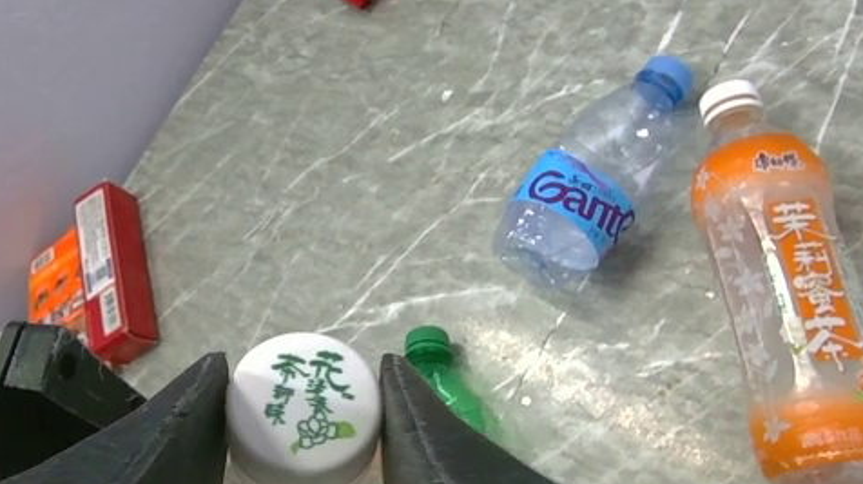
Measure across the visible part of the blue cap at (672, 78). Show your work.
Real size ~ 3.1 cm
Edges: (649, 61), (690, 91)
Size in the image = sqrt((690 - 649)**2 + (91 - 61)**2) = 51 px
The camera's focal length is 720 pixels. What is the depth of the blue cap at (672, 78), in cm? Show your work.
Distance from the camera = focal length * real size / size in the image = 720 * 3.1 / 51 = 43.8 cm
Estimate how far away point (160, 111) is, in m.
0.807
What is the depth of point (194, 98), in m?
0.762
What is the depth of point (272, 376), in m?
0.134
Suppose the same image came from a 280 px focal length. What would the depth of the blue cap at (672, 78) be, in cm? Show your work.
Distance from the camera = focal length * real size / size in the image = 280 * 3.1 / 51 = 17.0 cm
